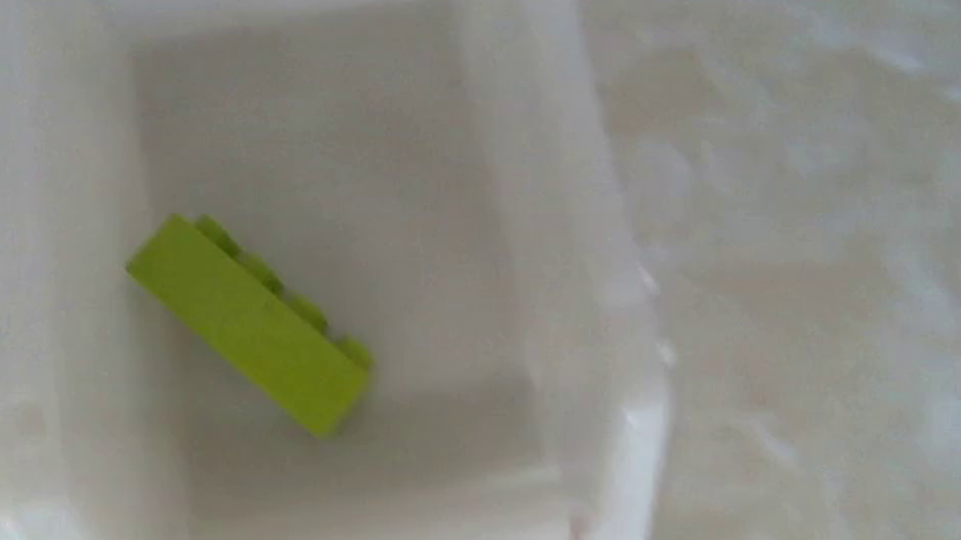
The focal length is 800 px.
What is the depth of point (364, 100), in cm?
23.8
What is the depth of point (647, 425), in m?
0.149
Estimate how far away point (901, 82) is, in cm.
23.3
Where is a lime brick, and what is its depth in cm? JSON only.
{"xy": [252, 325], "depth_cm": 19.1}
